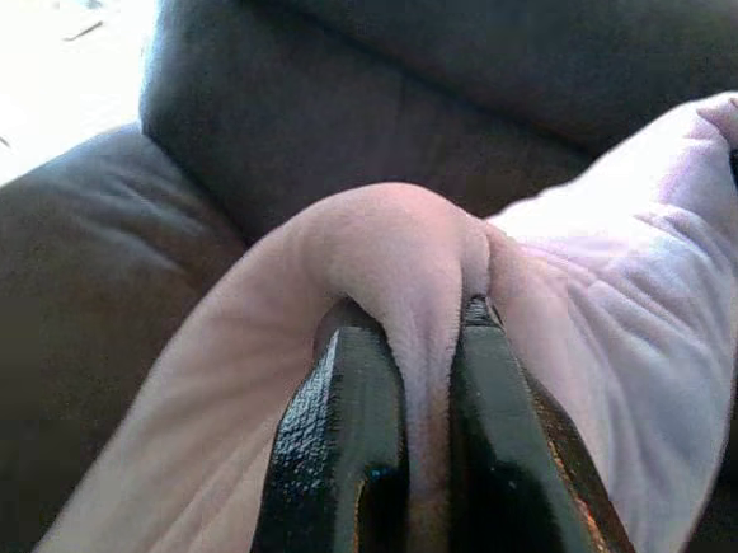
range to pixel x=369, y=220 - 9 centimeters
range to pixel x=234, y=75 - 50 centimeters
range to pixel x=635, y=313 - 16 centimeters
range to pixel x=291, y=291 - 10 centimeters
